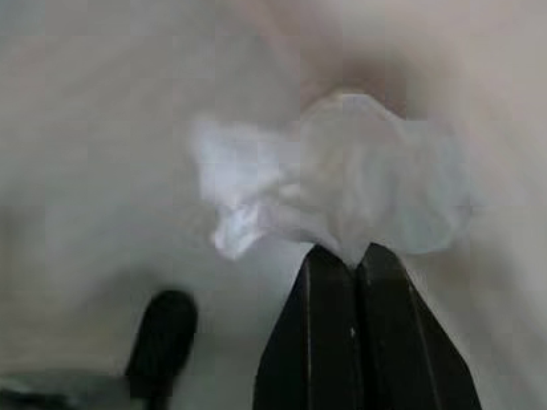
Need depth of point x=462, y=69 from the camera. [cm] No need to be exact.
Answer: About 19cm.
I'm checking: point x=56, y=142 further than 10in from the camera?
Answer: Yep.
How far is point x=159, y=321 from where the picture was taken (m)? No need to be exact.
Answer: About 0.65m.
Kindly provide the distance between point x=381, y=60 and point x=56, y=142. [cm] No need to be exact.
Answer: About 67cm.
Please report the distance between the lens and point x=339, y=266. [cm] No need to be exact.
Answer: About 9cm.
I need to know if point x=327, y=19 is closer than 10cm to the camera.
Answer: Nope.
